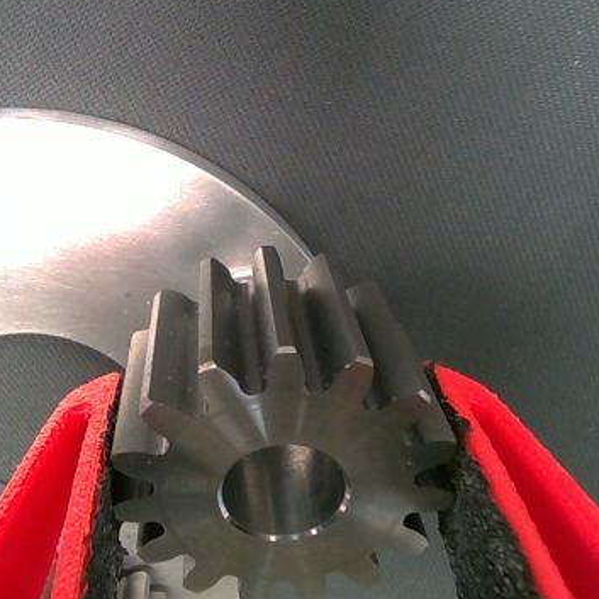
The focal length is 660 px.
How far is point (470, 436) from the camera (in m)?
0.08
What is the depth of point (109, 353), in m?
0.13
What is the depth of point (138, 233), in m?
0.12
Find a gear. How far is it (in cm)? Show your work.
Position in the image: (282, 421)
Endpoints: (117, 425), (447, 425)
Size in pixels = 447 - 117 = 330 px
True size ≈ 3.9 cm
Depth = focal length * true size / size in pixels = 660 * 3.9 / 330 = 7.8 cm
